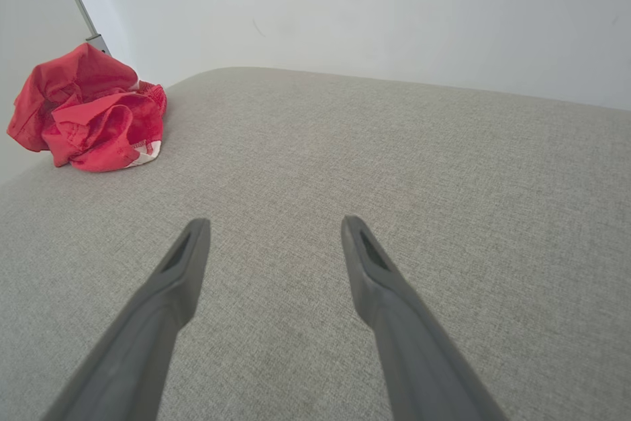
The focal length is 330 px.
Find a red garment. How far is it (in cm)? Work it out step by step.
Position in the image: (88, 113)
Edge pixels: (26, 79), (157, 153)
Span in pixels = √((157 - 26)² + (153 - 79)²) = 150 px
True span ≈ 15.1 cm
Distance from the camera = focal length × true span / span in pixels = 330 × 15.1 / 150 = 33.2 cm
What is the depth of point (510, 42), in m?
0.417
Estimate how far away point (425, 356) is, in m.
0.064
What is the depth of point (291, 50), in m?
0.628
